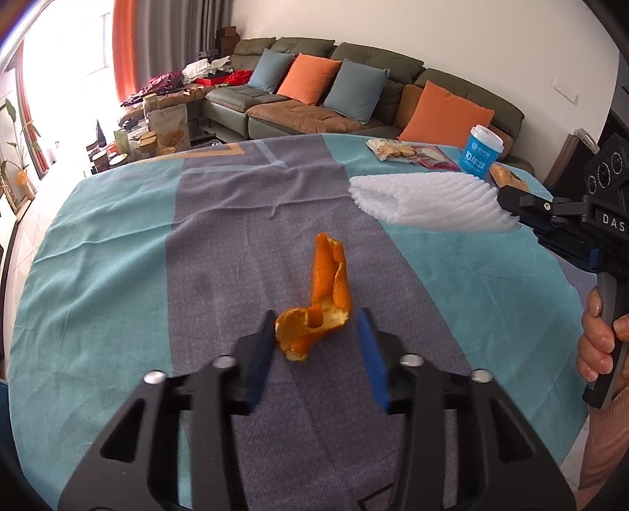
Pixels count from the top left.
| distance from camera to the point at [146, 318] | 11 cm |
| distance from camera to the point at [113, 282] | 12 cm |
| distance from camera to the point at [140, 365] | 9 cm |
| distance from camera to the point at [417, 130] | 106 cm |
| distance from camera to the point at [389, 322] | 13 cm |
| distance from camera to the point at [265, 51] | 150 cm |
